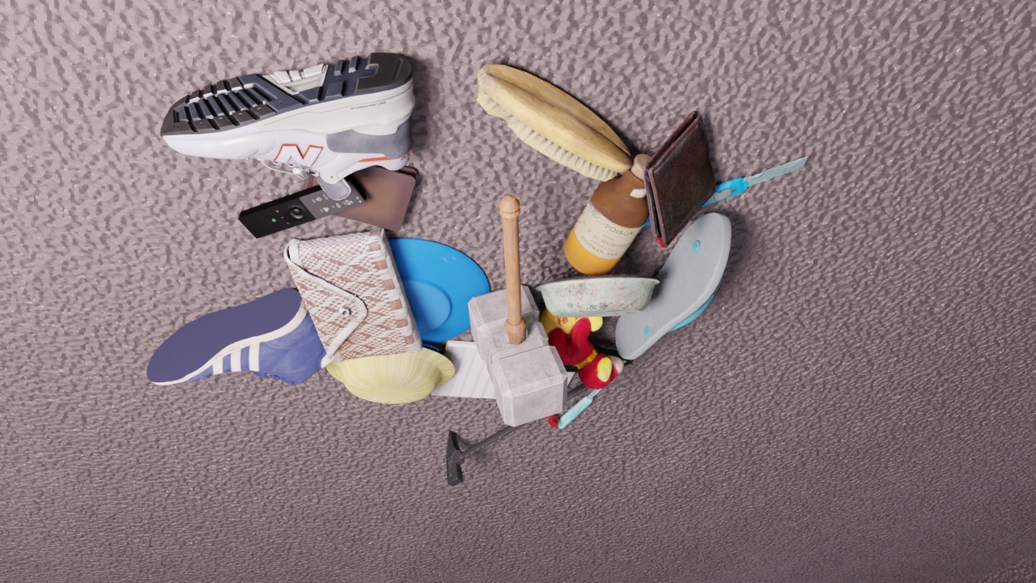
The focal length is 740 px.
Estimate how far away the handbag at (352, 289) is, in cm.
91.3
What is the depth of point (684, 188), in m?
0.797
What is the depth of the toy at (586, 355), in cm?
101.9
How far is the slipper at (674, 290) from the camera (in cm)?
96.4
